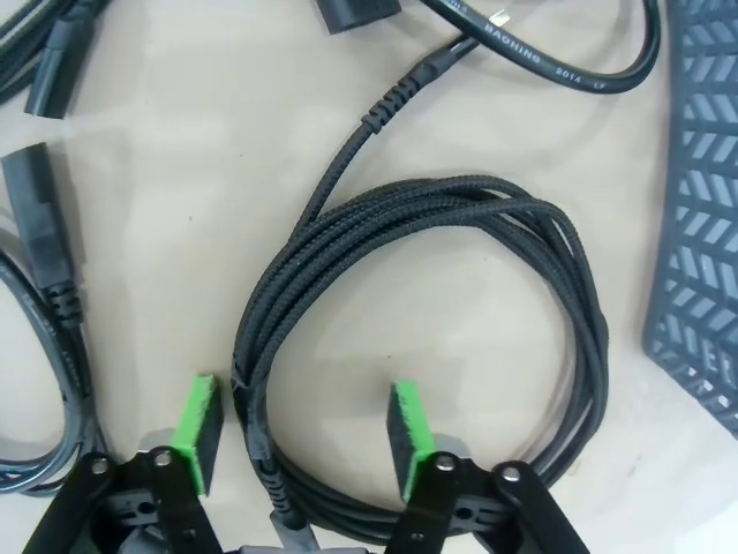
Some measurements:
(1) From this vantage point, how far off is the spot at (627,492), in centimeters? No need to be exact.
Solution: 22cm.
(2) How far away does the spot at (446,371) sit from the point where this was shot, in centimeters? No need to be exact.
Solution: Estimated at 16cm.
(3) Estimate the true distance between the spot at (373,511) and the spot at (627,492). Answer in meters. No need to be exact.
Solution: Straight line: 0.19m.
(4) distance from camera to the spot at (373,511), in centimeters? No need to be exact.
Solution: About 17cm from the camera.
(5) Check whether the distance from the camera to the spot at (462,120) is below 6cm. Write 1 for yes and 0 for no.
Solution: 0
